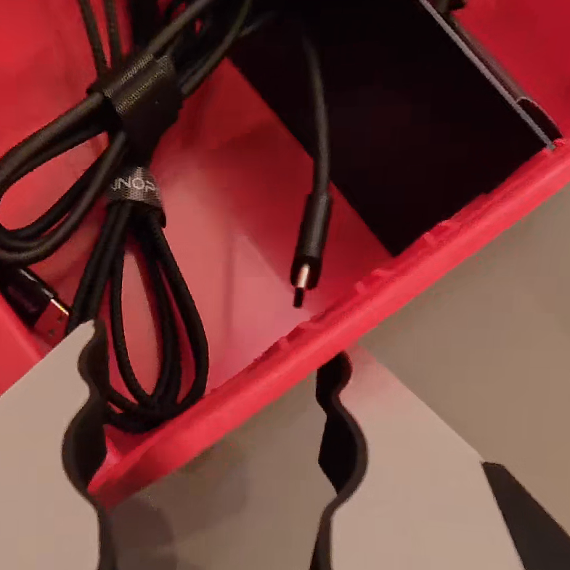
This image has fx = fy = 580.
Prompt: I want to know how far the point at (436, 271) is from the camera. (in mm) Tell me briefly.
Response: Approximately 124 millimetres.

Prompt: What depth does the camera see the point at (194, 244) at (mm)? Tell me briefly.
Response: I'd estimate 211 millimetres.

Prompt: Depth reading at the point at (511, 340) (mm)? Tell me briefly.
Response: 241 millimetres from the camera.

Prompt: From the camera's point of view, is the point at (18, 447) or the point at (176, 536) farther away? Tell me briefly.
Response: The point at (176, 536) is deeper.

